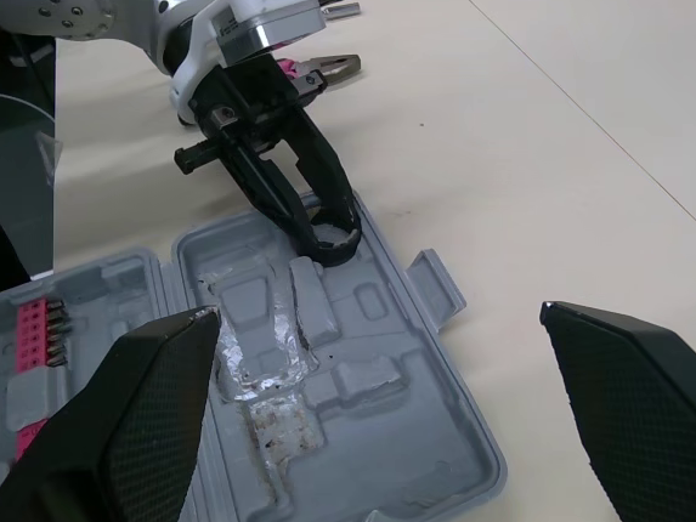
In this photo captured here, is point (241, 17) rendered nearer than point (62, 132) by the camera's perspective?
Yes

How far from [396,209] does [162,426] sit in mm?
265

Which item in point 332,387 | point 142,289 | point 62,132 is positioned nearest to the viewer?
point 332,387

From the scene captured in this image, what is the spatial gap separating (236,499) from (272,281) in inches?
4.72

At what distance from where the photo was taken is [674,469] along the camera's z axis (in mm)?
64

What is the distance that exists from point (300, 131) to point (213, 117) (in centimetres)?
5.5

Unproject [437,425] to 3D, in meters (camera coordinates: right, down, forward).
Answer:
(0.043, 0.079, 0.227)

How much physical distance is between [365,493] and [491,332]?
0.110m

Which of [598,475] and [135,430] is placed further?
[598,475]

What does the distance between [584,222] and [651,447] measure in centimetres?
27.0

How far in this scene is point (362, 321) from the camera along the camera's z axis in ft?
0.862

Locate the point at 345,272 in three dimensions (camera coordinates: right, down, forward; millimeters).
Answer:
(-1, 7, 283)

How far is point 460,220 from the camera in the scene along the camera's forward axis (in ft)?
1.031

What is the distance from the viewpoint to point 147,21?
0.896 feet

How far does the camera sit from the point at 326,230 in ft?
0.977

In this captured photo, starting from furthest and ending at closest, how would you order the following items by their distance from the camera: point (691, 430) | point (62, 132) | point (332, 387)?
1. point (62, 132)
2. point (332, 387)
3. point (691, 430)

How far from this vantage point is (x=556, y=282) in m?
0.283

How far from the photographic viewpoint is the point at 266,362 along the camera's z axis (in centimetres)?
25.2

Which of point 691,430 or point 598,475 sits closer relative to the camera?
point 691,430

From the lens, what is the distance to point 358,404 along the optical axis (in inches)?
9.27

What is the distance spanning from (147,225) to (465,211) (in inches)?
8.49

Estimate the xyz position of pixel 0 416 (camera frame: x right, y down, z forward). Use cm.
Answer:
(-18.0, 8.1, 23.9)

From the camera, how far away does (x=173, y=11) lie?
26.4 centimetres
